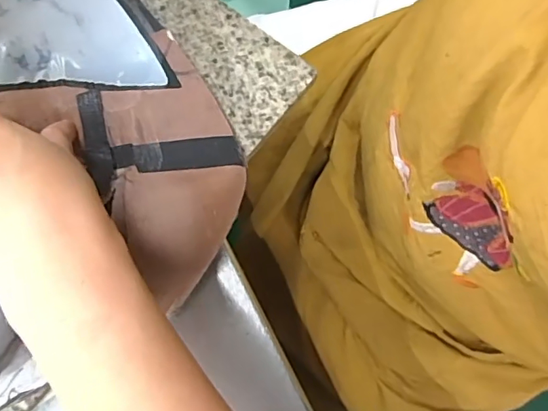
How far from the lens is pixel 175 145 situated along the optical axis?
282 millimetres

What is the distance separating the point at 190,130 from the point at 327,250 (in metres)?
0.236

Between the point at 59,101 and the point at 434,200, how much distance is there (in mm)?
227

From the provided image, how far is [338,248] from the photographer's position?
18.63 inches

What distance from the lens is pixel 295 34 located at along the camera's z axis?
1.758ft

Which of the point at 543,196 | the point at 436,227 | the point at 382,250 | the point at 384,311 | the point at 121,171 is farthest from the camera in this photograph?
the point at 384,311

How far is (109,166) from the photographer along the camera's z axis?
0.896ft

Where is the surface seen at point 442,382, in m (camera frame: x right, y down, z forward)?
(0.142, 0.150, 0.445)

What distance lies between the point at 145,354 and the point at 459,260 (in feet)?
0.746

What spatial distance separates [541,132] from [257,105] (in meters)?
0.168

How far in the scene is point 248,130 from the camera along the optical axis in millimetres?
308

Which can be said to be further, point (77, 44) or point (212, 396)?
point (77, 44)

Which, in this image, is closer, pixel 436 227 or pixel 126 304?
pixel 126 304

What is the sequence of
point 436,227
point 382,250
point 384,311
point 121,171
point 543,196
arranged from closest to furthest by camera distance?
point 543,196
point 121,171
point 436,227
point 382,250
point 384,311

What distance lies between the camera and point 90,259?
0.567 ft

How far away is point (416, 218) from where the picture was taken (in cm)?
31.9

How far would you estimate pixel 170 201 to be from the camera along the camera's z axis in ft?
0.811

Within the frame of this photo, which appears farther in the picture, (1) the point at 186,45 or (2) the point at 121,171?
(1) the point at 186,45

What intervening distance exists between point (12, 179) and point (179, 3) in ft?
0.614

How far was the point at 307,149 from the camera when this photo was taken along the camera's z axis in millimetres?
497

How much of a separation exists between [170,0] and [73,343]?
0.794ft

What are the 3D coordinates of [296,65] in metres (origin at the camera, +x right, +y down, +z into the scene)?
(0.014, -0.091, 0.319)

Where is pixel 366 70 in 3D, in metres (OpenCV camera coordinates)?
(0.084, -0.126, 0.460)
